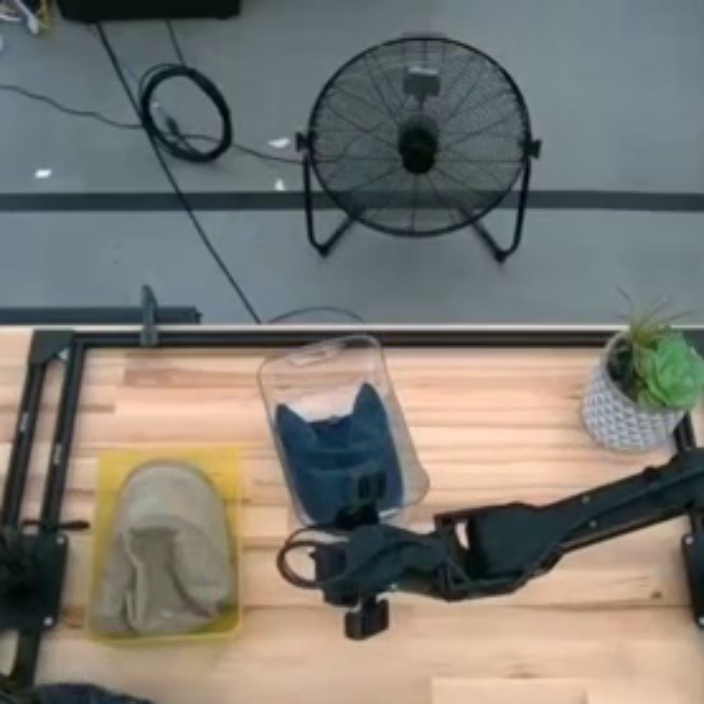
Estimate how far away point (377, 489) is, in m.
0.844
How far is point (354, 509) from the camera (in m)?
0.847
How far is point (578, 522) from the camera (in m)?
0.711
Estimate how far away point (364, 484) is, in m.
0.829
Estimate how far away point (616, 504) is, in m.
0.698
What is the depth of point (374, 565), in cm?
72.6
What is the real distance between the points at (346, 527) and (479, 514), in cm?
16.3
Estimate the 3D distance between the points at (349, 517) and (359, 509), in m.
0.015
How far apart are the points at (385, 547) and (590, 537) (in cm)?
18.1
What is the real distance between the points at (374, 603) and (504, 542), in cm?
19.4
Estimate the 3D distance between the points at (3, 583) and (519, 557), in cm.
57.7
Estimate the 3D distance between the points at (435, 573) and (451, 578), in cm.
1.6
